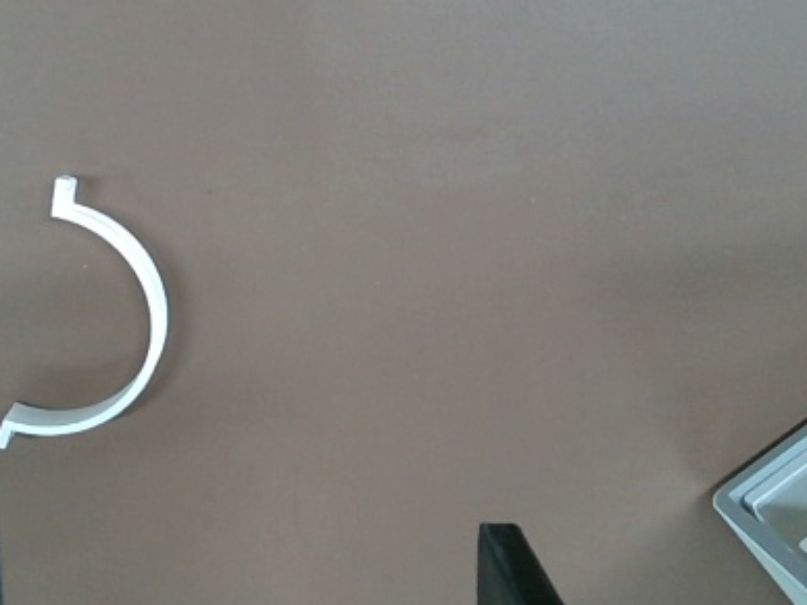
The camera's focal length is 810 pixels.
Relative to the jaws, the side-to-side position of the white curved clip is 0.171m to the left.
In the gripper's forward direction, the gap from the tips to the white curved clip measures 0.388m.
